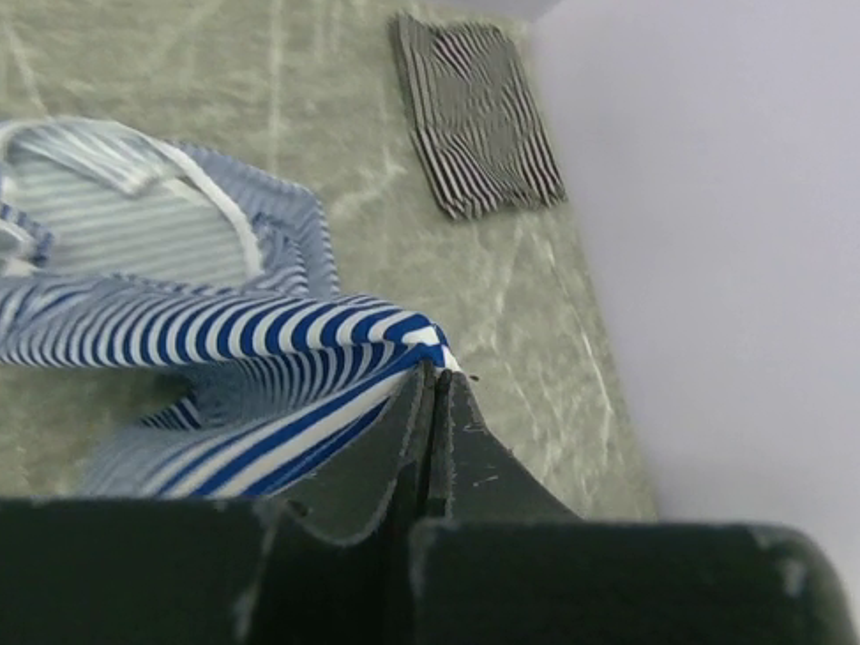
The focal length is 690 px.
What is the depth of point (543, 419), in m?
0.73
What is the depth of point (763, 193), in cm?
69.5
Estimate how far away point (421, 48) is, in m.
0.71
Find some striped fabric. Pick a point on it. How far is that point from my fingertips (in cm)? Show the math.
Where the fingertips would meet: at (441, 383), depth ≈ 14.9 cm
Striped fabric: at (484, 154), depth ≈ 73.2 cm
Ahead = object depth − fingertip depth = 73.2 − 14.9 = 58.3 cm
Right of the fingertips ≈ 2.2 cm
Down from the fingertips ≈ -17.3 cm
Straight-line distance = √(ahead² + right² + down²) = √(58.3² + 2.2² + (-17.3)²) = 60.9 cm
